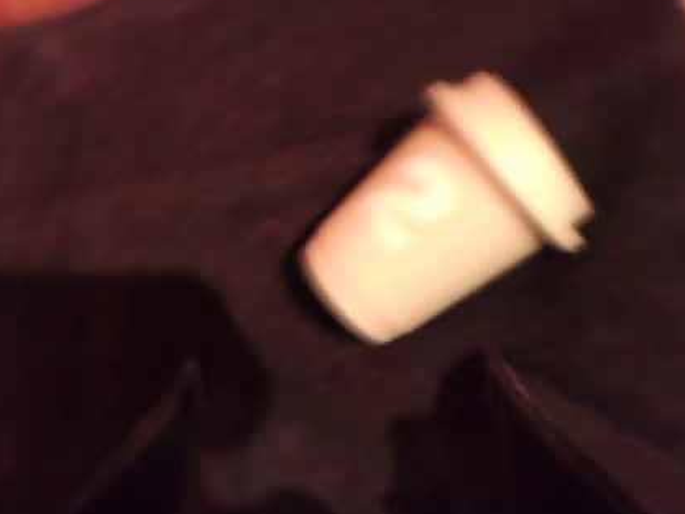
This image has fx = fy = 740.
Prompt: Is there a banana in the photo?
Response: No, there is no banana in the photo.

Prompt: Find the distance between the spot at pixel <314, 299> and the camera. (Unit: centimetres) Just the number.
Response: 14.3

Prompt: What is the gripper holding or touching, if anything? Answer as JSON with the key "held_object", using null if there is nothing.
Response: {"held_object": null}

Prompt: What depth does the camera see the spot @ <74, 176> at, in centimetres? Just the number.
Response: 16.2

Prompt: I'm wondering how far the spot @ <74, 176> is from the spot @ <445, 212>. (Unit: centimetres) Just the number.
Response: 8.7

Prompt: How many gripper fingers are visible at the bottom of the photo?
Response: Two fingers

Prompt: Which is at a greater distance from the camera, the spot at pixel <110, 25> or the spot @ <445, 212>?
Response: spot at pixel <110, 25>

